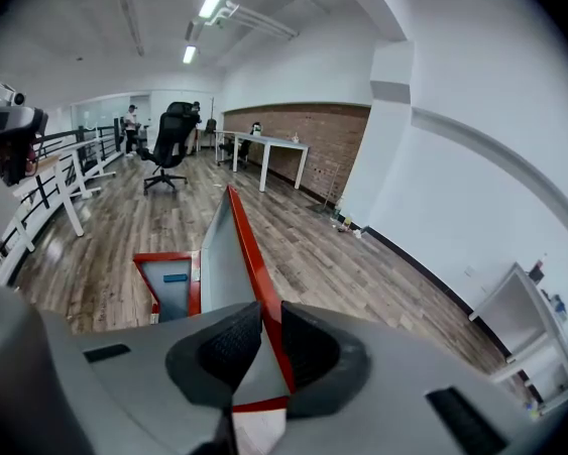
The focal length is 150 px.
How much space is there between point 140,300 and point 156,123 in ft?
19.092

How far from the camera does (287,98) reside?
220.2 cm

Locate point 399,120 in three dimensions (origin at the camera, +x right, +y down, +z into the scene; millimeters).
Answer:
(1134, -1030, 1125)

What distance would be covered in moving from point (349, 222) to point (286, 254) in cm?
99.4

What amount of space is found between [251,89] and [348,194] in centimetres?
344.6

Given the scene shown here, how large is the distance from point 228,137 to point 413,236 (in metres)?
3.563

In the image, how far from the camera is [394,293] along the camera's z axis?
1.073m

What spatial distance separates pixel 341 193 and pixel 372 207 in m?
0.560

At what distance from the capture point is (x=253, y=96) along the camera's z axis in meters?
2.862

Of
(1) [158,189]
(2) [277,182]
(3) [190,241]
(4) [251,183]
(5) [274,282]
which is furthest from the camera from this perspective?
(2) [277,182]

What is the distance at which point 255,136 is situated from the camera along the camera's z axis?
216.7 centimetres

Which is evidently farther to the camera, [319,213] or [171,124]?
[319,213]

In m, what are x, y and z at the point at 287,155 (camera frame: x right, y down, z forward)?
(0.068, -1.323, 2.671)

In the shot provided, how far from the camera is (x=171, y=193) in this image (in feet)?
5.425

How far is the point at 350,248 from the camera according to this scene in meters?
1.469

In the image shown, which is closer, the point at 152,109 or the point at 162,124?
the point at 162,124

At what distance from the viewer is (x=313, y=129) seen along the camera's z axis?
212.4cm

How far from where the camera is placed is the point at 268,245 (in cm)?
125.3

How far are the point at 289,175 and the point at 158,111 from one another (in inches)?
196.15

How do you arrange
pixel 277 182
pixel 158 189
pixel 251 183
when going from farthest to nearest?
pixel 277 182
pixel 251 183
pixel 158 189

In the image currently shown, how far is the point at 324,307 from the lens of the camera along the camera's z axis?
0.880 metres

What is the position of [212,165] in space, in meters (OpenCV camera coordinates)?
(-1.551, -1.357, 2.993)

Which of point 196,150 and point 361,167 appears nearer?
point 361,167
